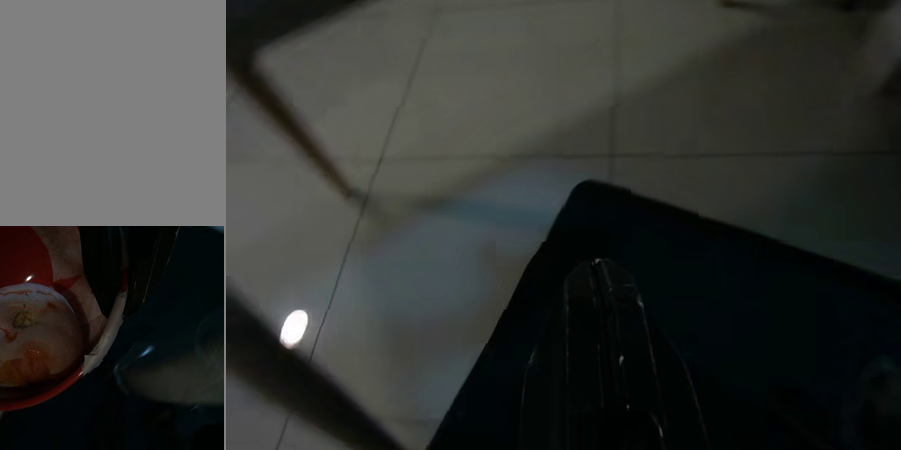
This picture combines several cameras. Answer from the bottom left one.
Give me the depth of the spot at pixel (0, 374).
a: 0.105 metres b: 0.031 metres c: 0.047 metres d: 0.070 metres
a: 0.105 metres
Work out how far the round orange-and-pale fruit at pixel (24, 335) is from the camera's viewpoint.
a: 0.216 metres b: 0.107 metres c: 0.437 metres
b: 0.107 metres
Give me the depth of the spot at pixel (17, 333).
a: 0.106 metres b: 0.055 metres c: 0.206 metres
a: 0.106 metres
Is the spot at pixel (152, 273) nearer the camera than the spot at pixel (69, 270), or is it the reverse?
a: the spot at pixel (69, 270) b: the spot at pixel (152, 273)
b: the spot at pixel (152, 273)
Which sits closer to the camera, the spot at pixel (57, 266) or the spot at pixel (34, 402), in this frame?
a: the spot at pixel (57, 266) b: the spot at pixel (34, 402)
b: the spot at pixel (34, 402)
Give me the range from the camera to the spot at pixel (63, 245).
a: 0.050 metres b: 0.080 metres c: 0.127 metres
c: 0.127 metres
